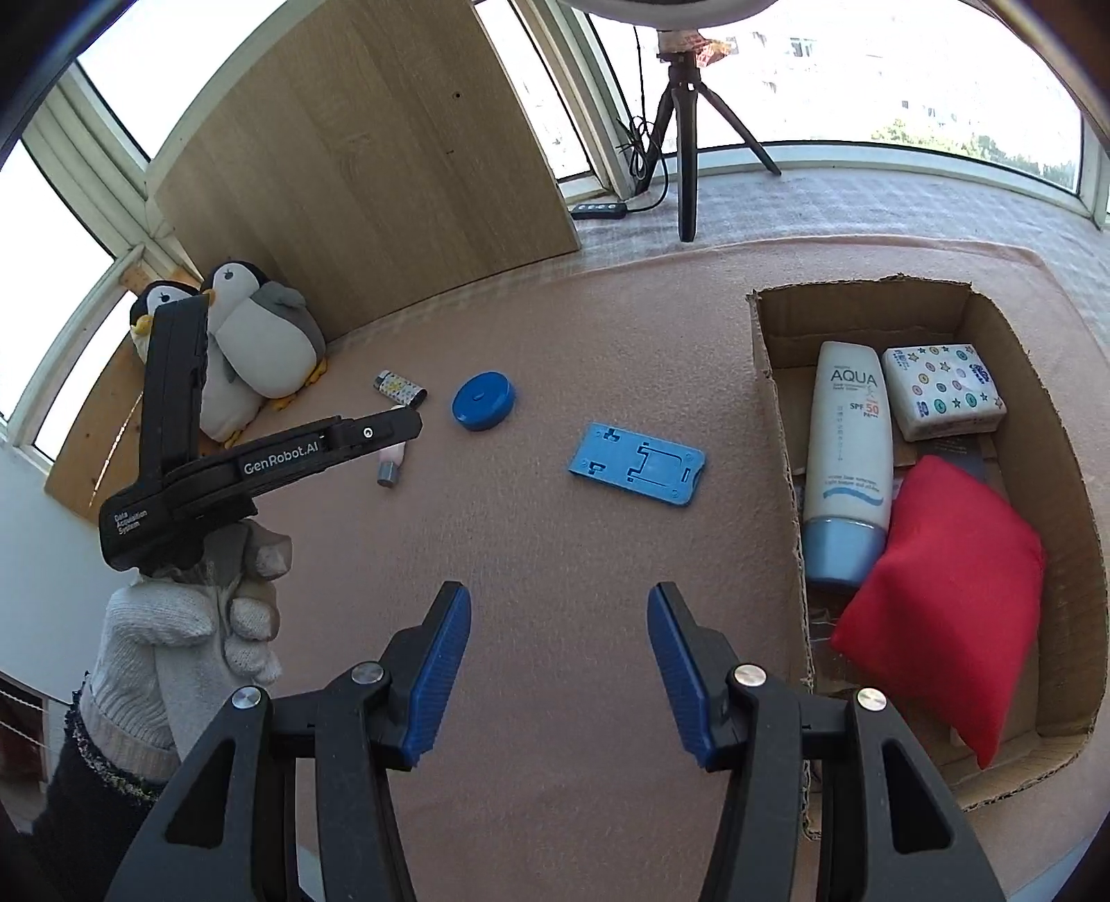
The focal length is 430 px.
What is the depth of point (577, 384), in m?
0.301
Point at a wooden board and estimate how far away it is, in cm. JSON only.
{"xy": [372, 164], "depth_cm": 32.6}
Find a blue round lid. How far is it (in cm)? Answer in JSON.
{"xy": [483, 402], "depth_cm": 31.1}
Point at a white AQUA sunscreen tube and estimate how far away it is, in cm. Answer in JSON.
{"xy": [850, 465], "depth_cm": 16.6}
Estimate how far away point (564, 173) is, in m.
0.454
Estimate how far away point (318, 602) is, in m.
0.301
